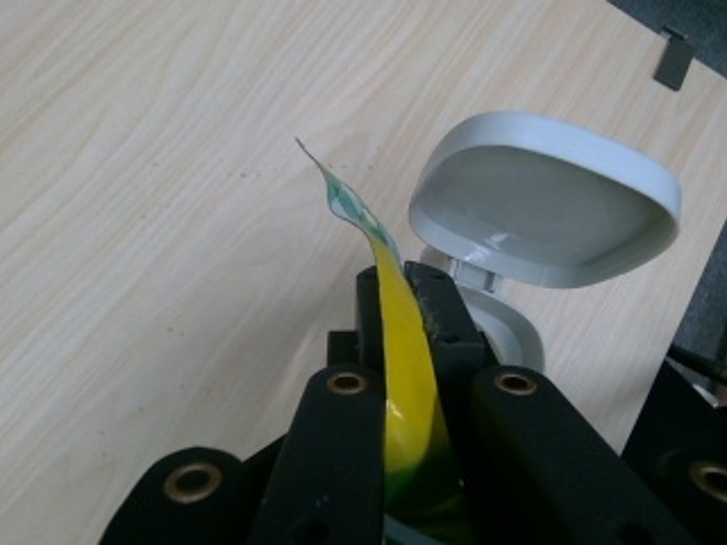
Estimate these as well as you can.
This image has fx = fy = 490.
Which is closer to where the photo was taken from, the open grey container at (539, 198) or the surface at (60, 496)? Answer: The open grey container at (539, 198), by the look of it.
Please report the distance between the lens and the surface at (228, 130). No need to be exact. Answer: I'd say 306 millimetres.
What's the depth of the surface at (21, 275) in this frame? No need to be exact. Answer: Looks like 266 millimetres.
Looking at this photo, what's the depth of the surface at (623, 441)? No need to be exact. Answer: Looks like 294 millimetres.
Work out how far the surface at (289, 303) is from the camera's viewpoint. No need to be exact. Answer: About 284 millimetres.
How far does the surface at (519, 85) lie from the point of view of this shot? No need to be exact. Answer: Around 347 millimetres.
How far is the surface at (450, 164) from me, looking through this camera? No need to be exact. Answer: Somewhere near 144 millimetres.
